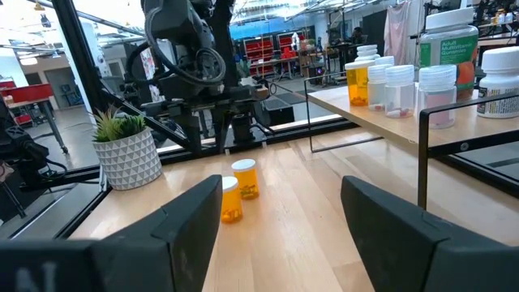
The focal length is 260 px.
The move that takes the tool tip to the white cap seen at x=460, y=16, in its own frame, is 24.2 cm right, 9.4 cm up and 27.0 cm forward.
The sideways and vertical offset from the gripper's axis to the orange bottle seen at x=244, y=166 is 3.9 cm left and 15.0 cm down.
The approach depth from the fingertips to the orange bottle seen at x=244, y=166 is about 34.7 cm.
